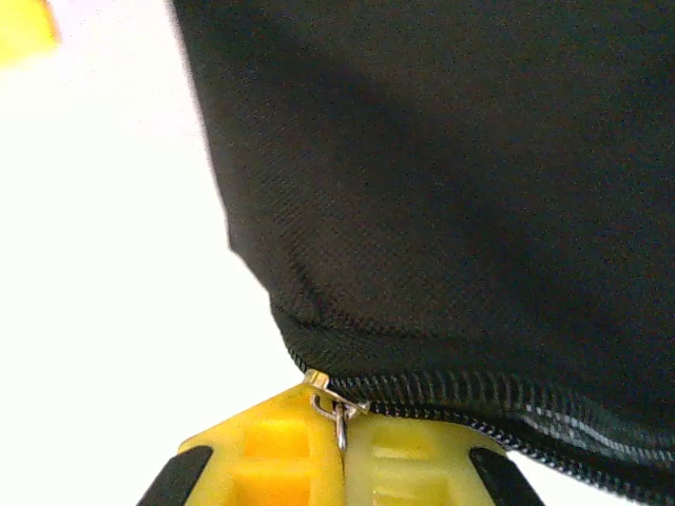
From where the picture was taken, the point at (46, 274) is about 0.26 meters away.
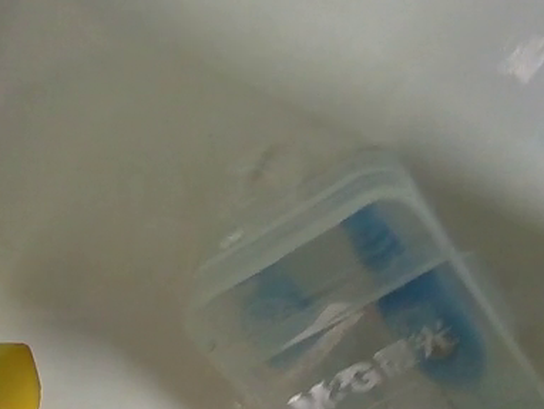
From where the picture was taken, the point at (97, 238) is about 0.10 meters away.
